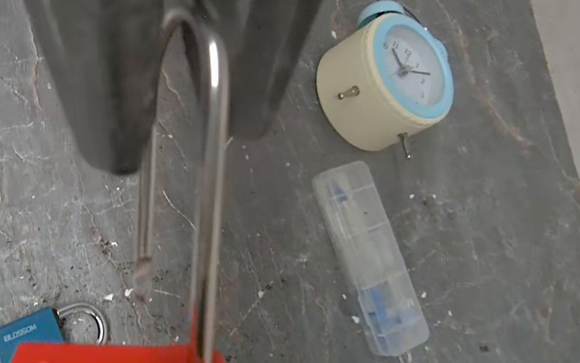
[request] What depth does the camera see the small clock at (383,81) at (m)? Round it.
[reply] 0.37
[request] Tell me how far into the scene the point at (552,274) sits, measured from the camera. [m] Round it.
[reply] 0.52
[request] Which sits in front relative to the camera, the point at (426,110) or the point at (560,353)?
[reply] point at (426,110)
[request] How far away from the viewer does the point at (348,85) sit (m)? Round it.
[reply] 0.38
[request] Okay, the point at (374,335) versus the point at (511,348): which one's closer to the camera?
[reply] point at (374,335)
[request] How far back from the lens is the point at (79,276) (m)? Round it.
[reply] 0.26
[request] Estimate the true distance between the small clock at (383,81) and the point at (79,276). [m] Round it.
[reply] 0.24
[request] Can you measure the point at (511,348) to the point at (560,353) (m)? Round it.
[reply] 0.06
